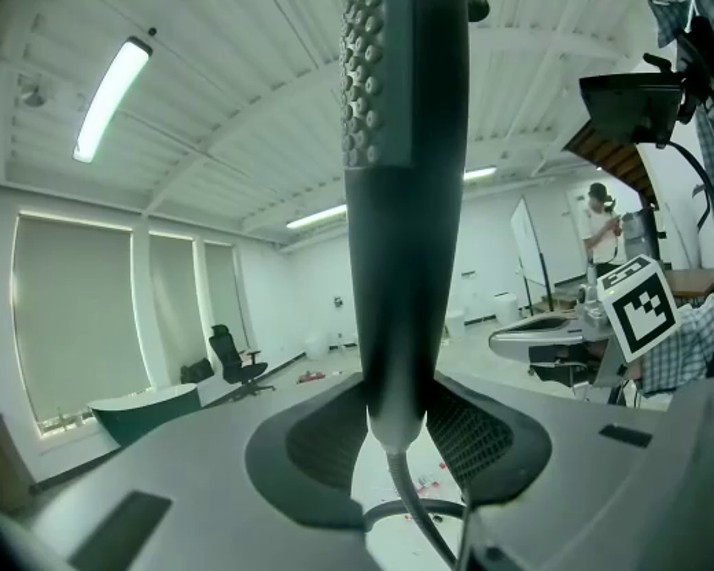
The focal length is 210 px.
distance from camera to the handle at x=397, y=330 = 75 millimetres
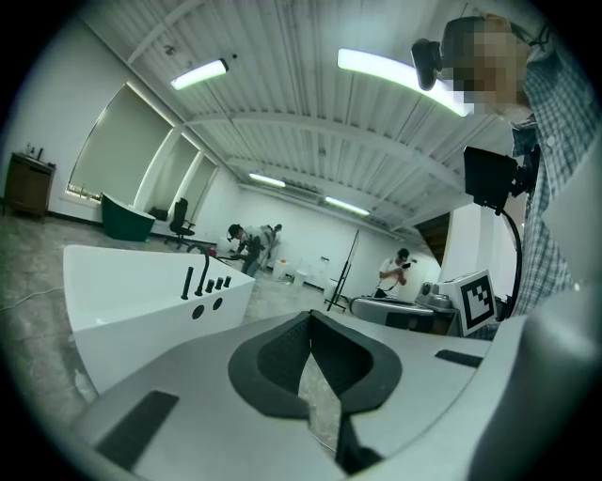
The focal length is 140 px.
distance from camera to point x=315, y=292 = 4177 millimetres
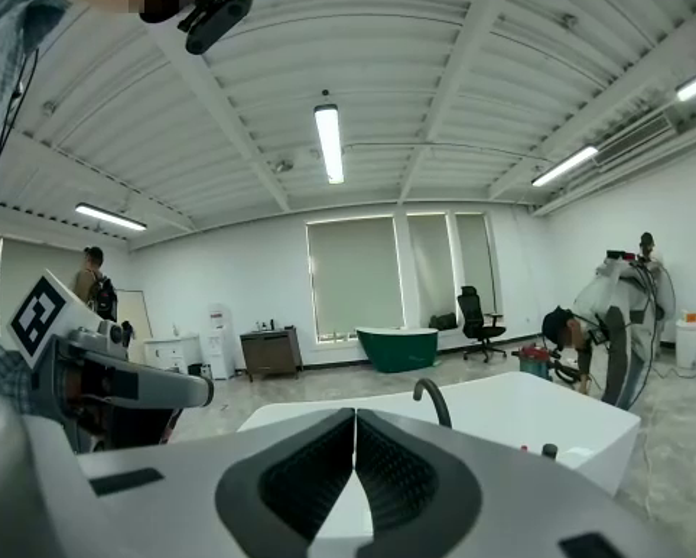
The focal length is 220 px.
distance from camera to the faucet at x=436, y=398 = 386 millimetres
